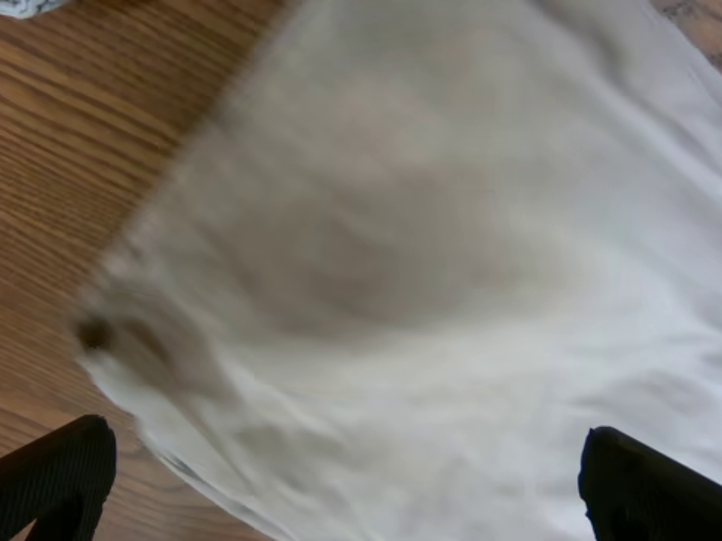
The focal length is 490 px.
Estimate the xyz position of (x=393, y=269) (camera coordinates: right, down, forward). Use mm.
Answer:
(14, 0, 210)

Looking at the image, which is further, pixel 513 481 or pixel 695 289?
pixel 513 481

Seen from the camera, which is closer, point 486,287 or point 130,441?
point 486,287

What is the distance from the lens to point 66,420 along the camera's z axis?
0.814ft

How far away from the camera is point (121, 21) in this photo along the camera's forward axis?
18.1cm

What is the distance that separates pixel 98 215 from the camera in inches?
8.20

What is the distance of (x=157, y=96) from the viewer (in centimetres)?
19.0

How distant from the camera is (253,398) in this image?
0.778 feet

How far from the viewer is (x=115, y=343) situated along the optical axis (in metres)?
0.230

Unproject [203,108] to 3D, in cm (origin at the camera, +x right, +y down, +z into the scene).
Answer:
(-6.2, -6.4, 19.0)

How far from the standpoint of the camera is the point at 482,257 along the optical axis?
206 mm

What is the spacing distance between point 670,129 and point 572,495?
178 mm

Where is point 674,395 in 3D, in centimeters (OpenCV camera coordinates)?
(14.3, 5.7, 22.3)

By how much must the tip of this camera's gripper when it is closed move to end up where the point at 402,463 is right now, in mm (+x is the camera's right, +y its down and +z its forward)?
(23, 64, 151)

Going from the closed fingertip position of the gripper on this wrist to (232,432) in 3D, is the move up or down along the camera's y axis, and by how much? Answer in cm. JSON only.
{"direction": "down", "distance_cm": 4.8}

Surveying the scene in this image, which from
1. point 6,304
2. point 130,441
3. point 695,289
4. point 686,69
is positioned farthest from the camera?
point 130,441

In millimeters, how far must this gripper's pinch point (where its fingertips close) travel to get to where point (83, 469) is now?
48

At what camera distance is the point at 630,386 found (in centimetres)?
22.3

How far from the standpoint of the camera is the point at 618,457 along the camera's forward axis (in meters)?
0.083

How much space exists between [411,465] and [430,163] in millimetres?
150

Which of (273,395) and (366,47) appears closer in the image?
(366,47)

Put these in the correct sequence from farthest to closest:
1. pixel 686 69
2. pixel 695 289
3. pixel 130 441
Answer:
1. pixel 130 441
2. pixel 695 289
3. pixel 686 69

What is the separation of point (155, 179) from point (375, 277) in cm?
10.1

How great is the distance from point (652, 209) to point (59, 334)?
268mm

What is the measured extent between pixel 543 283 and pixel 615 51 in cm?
9.1

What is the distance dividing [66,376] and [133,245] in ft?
0.272

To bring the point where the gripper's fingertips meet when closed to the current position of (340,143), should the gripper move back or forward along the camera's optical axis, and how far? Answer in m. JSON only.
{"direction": "forward", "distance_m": 0.097}
